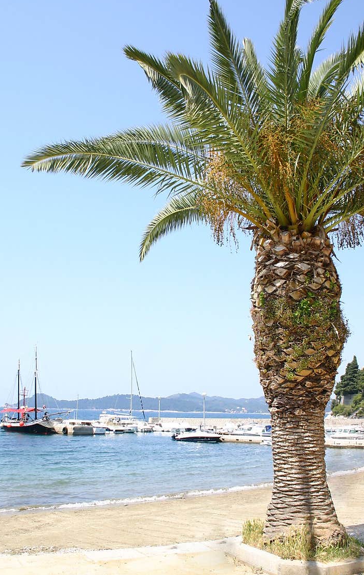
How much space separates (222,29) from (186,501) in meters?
15.9

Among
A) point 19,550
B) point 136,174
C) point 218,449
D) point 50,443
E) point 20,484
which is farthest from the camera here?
point 50,443

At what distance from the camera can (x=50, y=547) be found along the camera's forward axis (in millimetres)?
10753

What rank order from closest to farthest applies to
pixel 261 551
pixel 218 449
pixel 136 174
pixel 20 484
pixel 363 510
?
pixel 261 551, pixel 136 174, pixel 363 510, pixel 20 484, pixel 218 449

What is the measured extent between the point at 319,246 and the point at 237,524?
901cm

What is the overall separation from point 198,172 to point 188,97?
105cm

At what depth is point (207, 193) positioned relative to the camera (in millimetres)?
7666

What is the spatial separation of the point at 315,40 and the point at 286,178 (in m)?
2.14

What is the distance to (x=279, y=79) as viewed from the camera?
23.9 feet

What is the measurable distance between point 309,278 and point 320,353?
0.97m

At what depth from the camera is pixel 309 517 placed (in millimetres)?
6899

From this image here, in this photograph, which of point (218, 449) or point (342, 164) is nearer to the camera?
point (342, 164)

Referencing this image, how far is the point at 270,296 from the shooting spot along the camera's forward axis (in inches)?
281

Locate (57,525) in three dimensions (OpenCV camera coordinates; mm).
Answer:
(-3318, 6365, 14261)

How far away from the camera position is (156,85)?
828 centimetres

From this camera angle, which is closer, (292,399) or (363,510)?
(292,399)

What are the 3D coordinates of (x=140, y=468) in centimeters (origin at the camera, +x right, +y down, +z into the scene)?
(-269, 1168, 3468)

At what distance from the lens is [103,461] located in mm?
40079

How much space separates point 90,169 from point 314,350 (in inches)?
173

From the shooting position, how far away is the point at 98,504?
63.3 ft

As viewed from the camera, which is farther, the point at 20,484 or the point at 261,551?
the point at 20,484

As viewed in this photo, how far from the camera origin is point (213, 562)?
702cm

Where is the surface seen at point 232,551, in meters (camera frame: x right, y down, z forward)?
(0.69, 3.62, 7.33)
